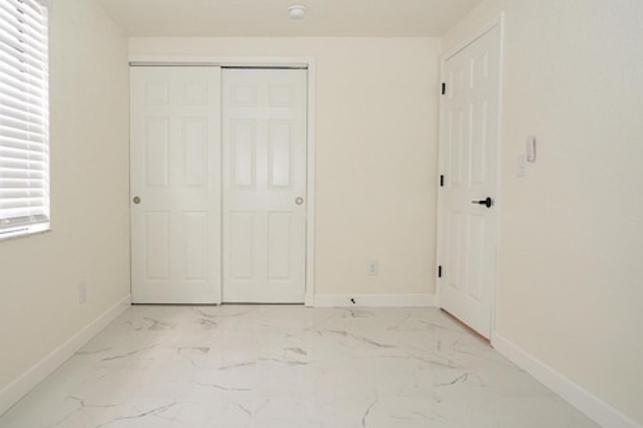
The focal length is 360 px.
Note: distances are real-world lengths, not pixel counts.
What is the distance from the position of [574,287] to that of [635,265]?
32cm

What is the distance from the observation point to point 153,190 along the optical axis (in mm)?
2941

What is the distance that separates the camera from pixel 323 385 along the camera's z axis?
6.20 feet

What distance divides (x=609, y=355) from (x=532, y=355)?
0.47 metres

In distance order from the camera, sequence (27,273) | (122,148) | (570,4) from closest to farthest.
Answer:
1. (27,273)
2. (570,4)
3. (122,148)

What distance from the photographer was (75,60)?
78.2 inches

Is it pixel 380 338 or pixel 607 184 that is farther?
pixel 380 338

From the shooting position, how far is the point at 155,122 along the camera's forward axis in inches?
114

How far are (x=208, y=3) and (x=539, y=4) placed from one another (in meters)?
2.00

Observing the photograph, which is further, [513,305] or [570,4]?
[513,305]

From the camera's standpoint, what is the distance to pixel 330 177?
3134mm

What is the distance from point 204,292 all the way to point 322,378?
153cm

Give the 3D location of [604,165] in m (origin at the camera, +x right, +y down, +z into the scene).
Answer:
(1.21, -0.22, 1.73)

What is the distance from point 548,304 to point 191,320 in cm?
230

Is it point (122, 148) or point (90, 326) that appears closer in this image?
point (90, 326)

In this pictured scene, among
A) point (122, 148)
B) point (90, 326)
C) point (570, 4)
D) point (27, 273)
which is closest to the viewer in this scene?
point (27, 273)

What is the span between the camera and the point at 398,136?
10.4 feet

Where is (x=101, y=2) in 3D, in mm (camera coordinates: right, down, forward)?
(-1531, -1473, 2233)

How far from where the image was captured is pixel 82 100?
208 centimetres

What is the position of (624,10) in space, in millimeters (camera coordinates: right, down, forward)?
(1230, -846, 1628)

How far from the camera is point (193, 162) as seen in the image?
298 centimetres

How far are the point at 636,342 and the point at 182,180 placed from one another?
9.60ft

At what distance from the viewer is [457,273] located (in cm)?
295
